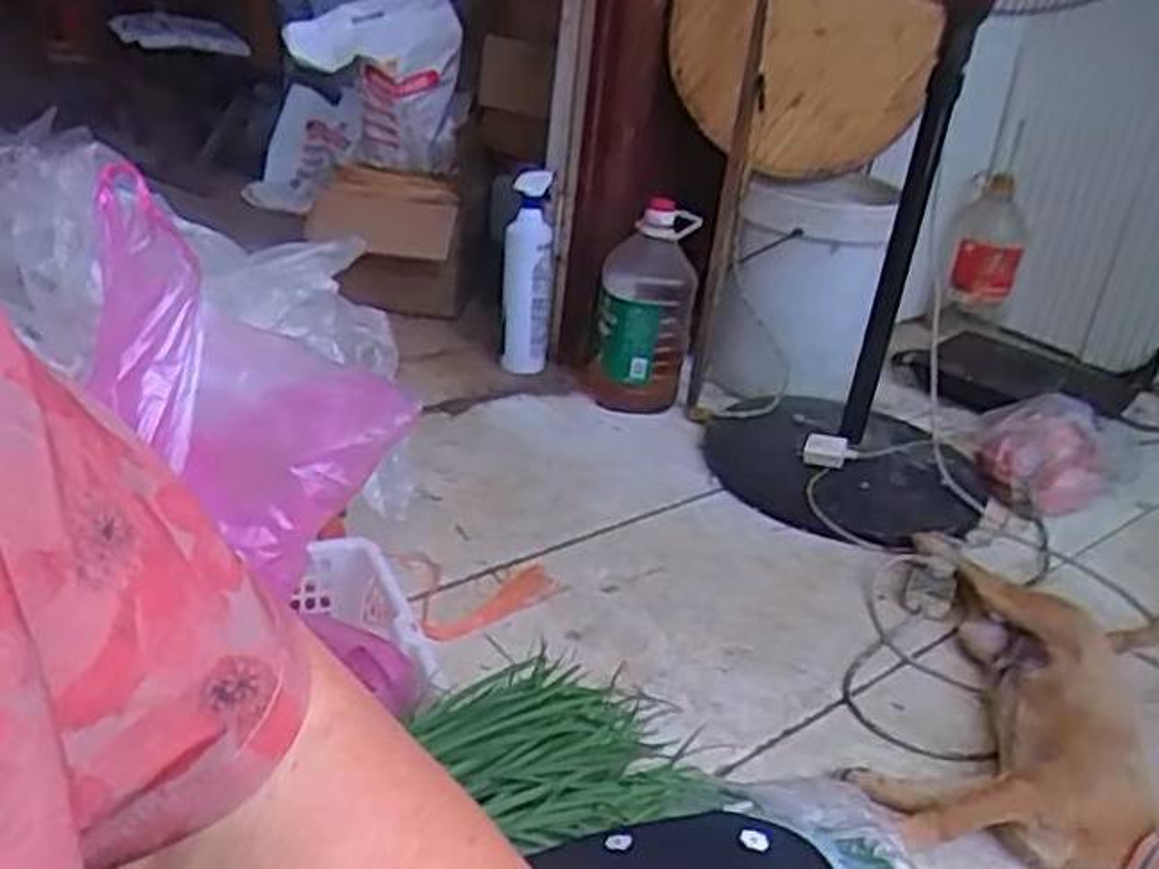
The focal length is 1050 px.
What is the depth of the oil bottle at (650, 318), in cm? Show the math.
Edges: (660, 196), (626, 412)
True size: about 37.6 cm
Apparent size = sqrt((660 - 626)^2 + (412 - 196)^2) = 219 px
Depth = focal length * true size / apparent size = 1050 * 37.6 / 219 = 180.3 cm
